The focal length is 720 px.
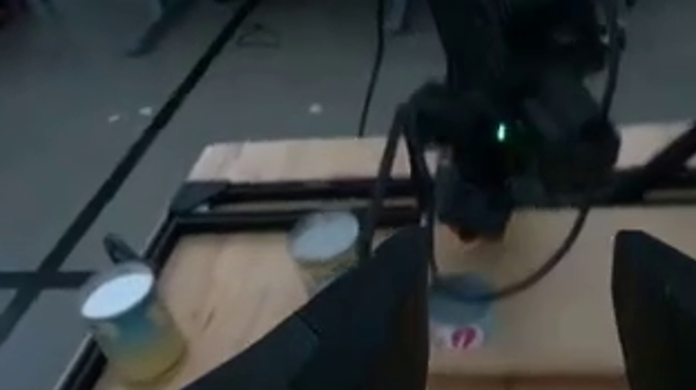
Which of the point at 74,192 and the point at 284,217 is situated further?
the point at 74,192

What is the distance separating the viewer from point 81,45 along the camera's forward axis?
3669mm

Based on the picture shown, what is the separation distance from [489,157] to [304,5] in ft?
10.355

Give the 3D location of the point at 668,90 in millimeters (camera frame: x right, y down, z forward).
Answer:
(1130, -368, 2398)

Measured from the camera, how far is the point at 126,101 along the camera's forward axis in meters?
3.119

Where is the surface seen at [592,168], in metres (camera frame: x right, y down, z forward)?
(0.168, -0.018, 0.477)

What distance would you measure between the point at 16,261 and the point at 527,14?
2255 mm

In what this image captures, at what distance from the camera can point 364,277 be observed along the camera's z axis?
8.8cm

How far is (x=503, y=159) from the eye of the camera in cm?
58.5

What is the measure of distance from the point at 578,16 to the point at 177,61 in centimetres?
304.4

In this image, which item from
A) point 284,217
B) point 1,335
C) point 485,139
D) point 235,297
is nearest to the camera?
point 485,139

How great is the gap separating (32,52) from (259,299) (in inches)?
131.83

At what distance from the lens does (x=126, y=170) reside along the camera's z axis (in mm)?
2707

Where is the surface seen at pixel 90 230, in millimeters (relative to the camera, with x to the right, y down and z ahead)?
(-796, 107, 2453)

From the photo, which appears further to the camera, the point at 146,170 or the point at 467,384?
the point at 146,170

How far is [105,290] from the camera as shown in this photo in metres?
0.696

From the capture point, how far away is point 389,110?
2.693 metres

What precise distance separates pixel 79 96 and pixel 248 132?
0.923m

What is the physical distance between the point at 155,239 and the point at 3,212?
6.536 ft

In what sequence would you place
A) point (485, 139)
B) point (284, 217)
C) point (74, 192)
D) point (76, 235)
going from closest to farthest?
1. point (485, 139)
2. point (284, 217)
3. point (76, 235)
4. point (74, 192)

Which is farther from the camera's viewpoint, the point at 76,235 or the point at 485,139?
the point at 76,235

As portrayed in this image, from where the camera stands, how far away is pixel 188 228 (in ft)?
2.932

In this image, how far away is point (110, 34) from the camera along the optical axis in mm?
3709
